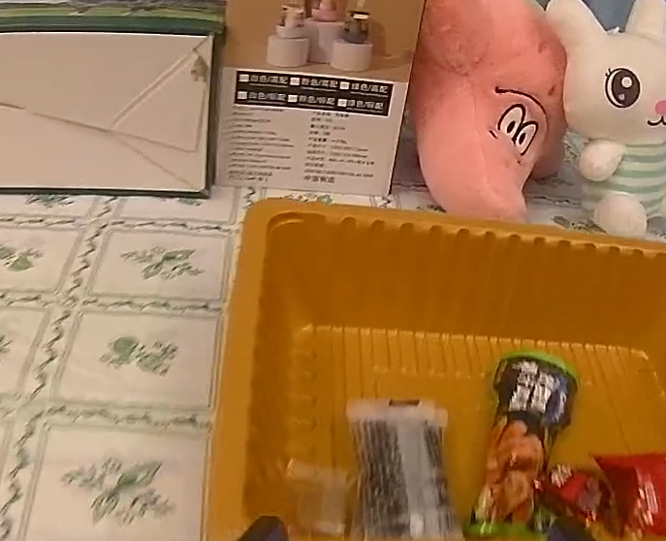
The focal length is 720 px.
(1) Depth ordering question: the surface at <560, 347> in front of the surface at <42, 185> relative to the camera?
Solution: yes
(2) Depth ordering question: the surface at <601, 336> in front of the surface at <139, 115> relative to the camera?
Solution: yes
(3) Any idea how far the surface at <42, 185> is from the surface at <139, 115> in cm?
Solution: Best guess: 9 centimeters.
